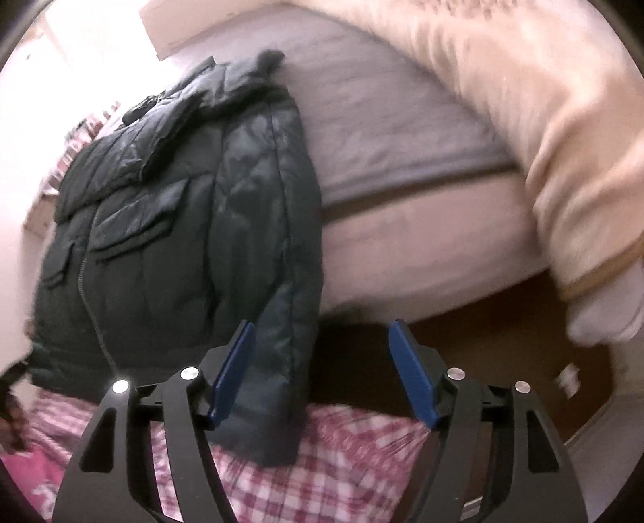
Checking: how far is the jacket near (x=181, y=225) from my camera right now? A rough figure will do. 178 mm
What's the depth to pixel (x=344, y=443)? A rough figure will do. 124 mm
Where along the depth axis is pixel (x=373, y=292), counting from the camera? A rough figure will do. 190 mm
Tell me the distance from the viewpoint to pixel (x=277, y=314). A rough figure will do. 146 mm
